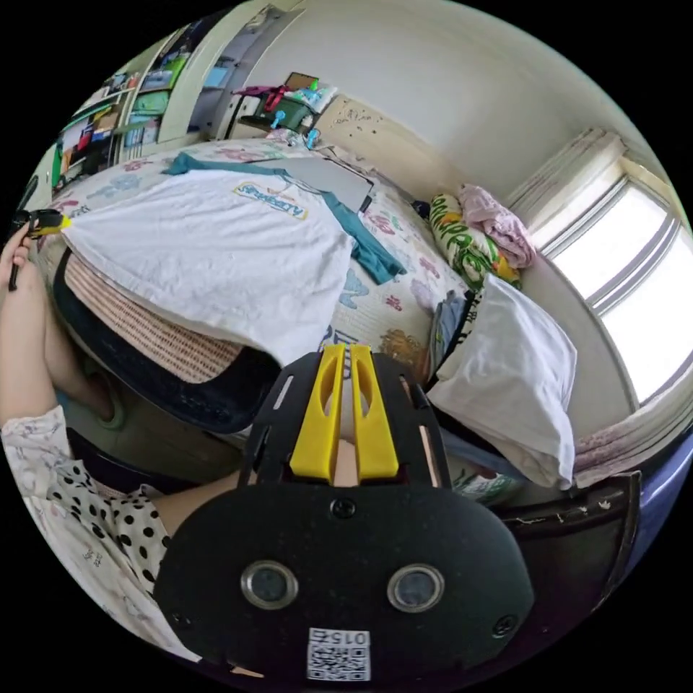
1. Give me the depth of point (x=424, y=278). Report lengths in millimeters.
1067 mm.
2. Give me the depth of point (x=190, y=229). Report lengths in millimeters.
423 mm.
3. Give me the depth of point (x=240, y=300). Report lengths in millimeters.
420 mm.
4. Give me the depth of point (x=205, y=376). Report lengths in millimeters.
340 mm.
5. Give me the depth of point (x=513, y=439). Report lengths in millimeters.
319 mm.
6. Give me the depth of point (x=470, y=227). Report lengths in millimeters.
1481 mm.
